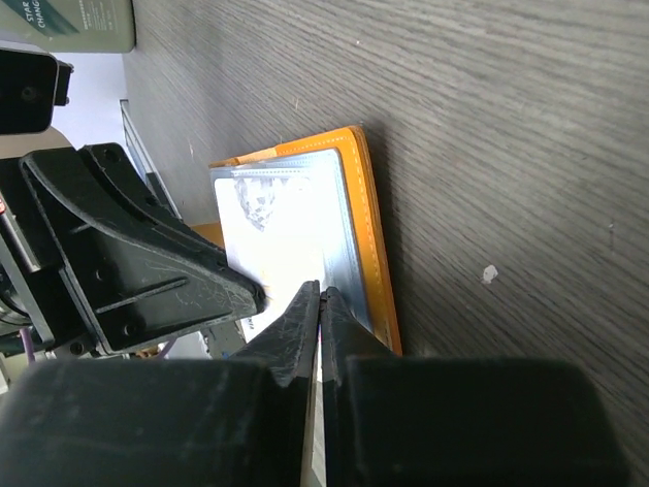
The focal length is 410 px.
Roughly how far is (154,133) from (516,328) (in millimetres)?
440

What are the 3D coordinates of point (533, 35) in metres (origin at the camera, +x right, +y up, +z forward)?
(0.040, 0.040, 0.077)

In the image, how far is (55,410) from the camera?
0.105 ft

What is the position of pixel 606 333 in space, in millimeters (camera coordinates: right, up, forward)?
(54, -17, 77)

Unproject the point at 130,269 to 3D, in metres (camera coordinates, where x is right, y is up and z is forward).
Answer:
(-0.091, -0.012, 0.190)

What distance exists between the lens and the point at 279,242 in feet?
0.558

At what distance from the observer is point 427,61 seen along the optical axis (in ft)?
0.328

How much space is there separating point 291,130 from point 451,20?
3.51 inches

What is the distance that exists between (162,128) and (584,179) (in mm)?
397

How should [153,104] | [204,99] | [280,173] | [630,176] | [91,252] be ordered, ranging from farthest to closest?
[153,104] > [204,99] > [91,252] > [280,173] > [630,176]

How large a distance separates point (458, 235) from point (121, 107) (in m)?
0.682

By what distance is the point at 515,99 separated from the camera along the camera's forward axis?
0.083m

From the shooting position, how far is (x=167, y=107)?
360 millimetres

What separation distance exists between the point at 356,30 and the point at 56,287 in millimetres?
174

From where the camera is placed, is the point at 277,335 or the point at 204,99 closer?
the point at 277,335

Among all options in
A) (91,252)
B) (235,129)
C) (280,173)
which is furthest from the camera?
(235,129)

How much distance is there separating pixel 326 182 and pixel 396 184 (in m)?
0.029

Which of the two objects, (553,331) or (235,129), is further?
(235,129)

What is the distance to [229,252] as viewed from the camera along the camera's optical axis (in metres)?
0.186

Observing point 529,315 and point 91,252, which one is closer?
point 529,315

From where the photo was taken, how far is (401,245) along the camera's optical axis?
0.407 ft

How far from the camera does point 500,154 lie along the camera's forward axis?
88 mm

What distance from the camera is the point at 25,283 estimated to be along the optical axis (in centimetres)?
17.9
